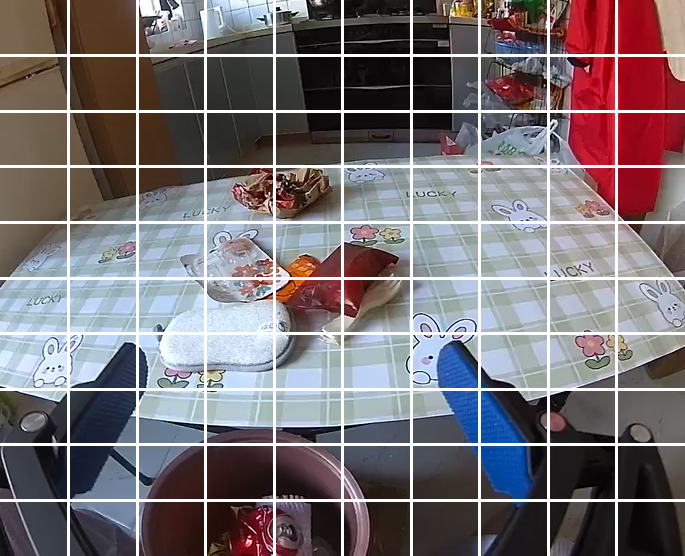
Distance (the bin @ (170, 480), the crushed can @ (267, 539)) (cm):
13.8
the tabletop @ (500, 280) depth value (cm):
43.7
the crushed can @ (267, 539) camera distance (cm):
34.2
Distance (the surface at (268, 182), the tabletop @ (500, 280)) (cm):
39.5
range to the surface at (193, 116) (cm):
139.3
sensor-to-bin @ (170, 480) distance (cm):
36.0
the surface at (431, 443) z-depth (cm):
75.9
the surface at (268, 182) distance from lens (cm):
58.5
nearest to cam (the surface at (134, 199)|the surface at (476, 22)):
surface at (134, 199)
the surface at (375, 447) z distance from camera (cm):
76.4
